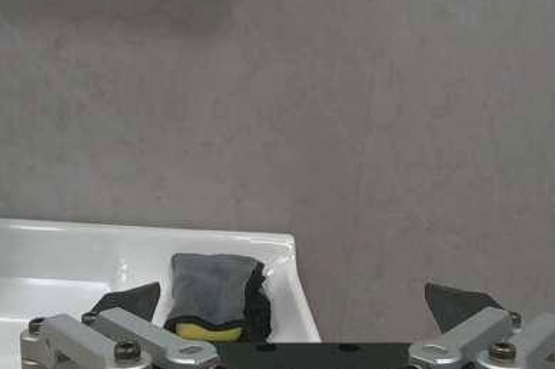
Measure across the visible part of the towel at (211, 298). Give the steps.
True span: about 10.4 cm
Edge pixels: (169, 298), (268, 298)
Span in the image = 268 - 169 = 99 px
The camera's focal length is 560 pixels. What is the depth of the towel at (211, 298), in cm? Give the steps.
Distance = focal length * true span / span in the image = 560 * 10.4 / 99 = 58.8 cm
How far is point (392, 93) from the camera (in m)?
0.71
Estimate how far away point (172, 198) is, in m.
0.71
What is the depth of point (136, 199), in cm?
70.7
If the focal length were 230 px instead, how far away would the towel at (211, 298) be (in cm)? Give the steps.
Distance = focal length * true span / span in the image = 230 * 10.4 / 99 = 24.2 cm
